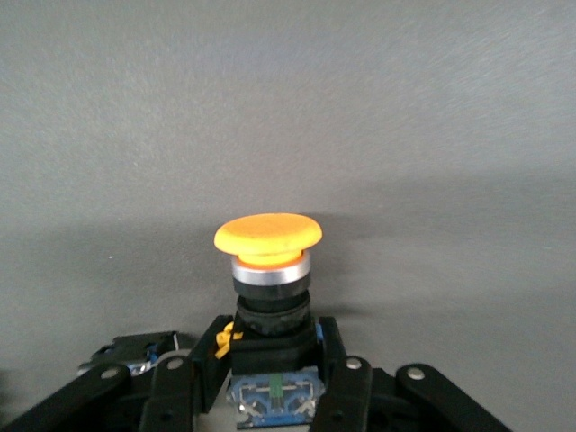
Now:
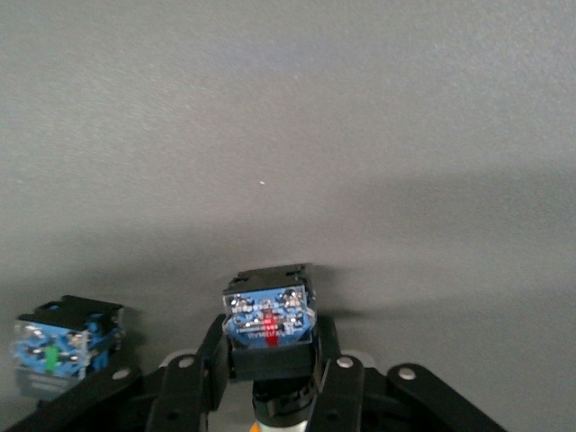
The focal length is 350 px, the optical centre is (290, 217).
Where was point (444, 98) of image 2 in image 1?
[263, 190]
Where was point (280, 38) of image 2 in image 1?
[119, 131]
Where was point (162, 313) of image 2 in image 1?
[23, 372]
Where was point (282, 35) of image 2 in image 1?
[120, 129]
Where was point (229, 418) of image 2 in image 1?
out of view
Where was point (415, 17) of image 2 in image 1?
[235, 120]
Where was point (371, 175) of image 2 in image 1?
[204, 254]
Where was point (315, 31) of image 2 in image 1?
[149, 128]
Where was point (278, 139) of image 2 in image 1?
[121, 220]
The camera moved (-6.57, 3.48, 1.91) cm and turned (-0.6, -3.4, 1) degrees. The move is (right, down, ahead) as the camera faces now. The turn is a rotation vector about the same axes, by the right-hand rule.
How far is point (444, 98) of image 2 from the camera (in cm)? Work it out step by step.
Match in image 1: (263, 190)
Lens distortion: small
Without the rotation = (263, 190) rotated by (0.6, 3.4, -1) degrees = (283, 187)
Shift in x = 283 - 444 = -161 px
Pixels from centre = 283 - 290 = -7 px
Depth = (focal length × move right - pixels from centre × move ahead) / shift = (350 × (-6.57) - (-7) × 1.91) / (-161) = (-2299.5 - (-13.37)) / (-161) = -2286.13 / (-161) = 14.2 cm
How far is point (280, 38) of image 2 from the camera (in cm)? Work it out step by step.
Match in image 1: (119, 131)
Lens distortion: small
Without the rotation = (119, 131) rotated by (0.6, 3.4, -1) degrees = (142, 132)
Shift in x = 142 - 280 = -138 px
Pixels from centre = 142 - 290 = -148 px
Depth = (focal length × move right - pixels from centre × move ahead) / shift = (350 × (-6.57) - (-148) × 1.91) / (-138) = (-2299.5 - (-282.68)) / (-138) = -2016.82 / (-138) = 14.6 cm
